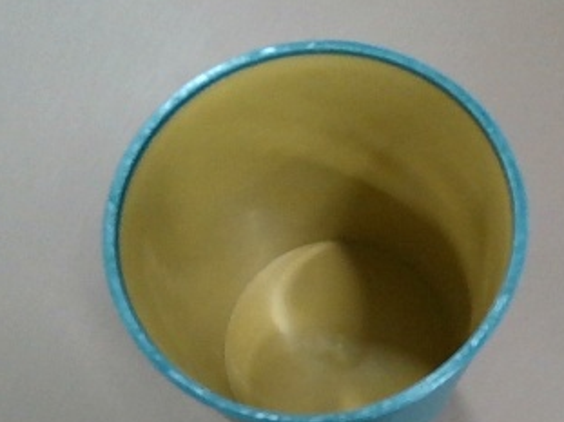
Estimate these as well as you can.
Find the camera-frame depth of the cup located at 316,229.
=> About 207 mm.
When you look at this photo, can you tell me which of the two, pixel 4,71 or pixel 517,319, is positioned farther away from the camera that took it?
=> Pixel 4,71.
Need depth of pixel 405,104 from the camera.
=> About 151 mm.
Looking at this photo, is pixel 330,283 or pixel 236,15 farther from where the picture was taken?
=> Pixel 236,15.
